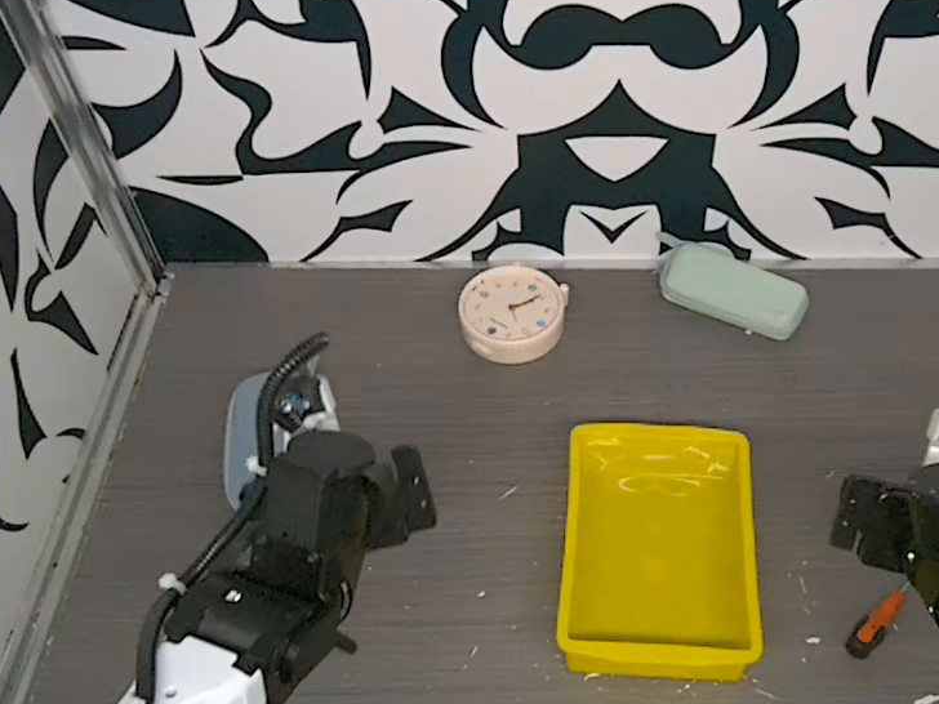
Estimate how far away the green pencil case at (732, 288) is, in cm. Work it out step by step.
True span ≈ 19.9 cm
Endpoints: (658, 259), (807, 318)
Span in pixels = √((807 - 658)² + (318 - 259)²) = 160 px
Focal length ≈ 980 px
Depth = focal length · true span / span in pixels = 980 · 19.9 / 160 = 121.9 cm
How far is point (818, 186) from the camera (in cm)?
119.0
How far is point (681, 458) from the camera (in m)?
1.038
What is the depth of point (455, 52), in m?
1.055
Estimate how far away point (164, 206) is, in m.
1.196
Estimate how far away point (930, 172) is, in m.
1.176
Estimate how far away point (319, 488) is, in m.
0.595
